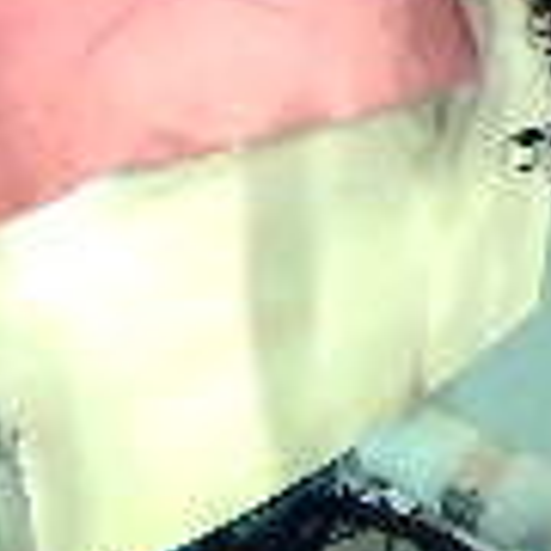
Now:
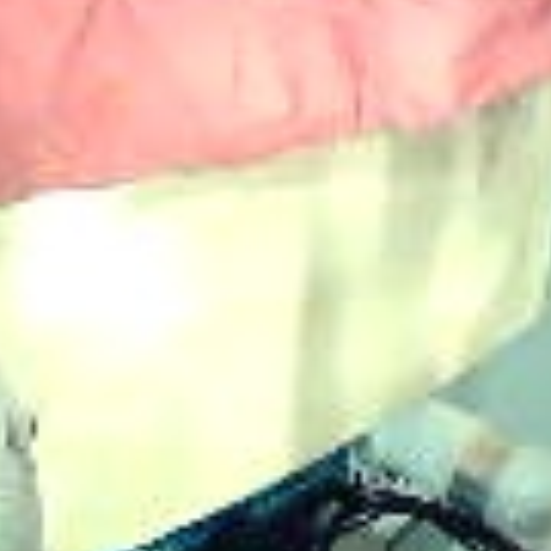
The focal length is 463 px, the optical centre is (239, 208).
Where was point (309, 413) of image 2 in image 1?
[285, 436]
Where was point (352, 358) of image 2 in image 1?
[330, 376]
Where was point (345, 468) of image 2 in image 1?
[334, 480]
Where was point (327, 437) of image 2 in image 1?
[308, 457]
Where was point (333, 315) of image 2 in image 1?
[306, 334]
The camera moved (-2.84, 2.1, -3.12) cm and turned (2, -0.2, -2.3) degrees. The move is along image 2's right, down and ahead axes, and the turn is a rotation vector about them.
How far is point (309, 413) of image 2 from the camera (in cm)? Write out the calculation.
Same point in image 1: (285, 436)
Lens distortion: too large to triangulate
Estimated depth ~ 36.2 cm
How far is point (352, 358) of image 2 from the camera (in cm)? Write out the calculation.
Same point in image 1: (330, 376)
Lens distortion: too large to triangulate
Estimated depth ~ 38.0 cm
